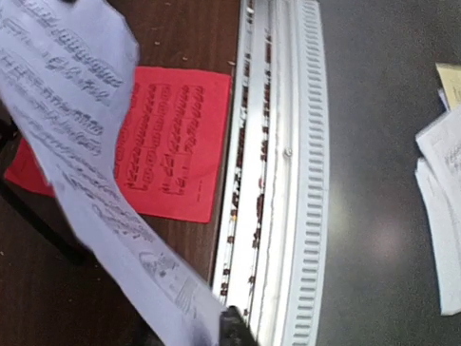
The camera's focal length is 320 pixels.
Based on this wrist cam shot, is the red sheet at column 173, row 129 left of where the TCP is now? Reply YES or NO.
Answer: YES
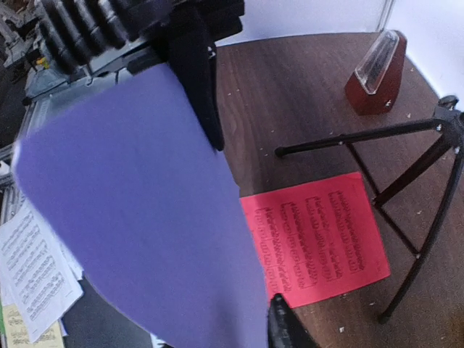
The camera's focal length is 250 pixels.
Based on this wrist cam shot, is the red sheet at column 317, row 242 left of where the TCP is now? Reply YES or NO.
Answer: NO
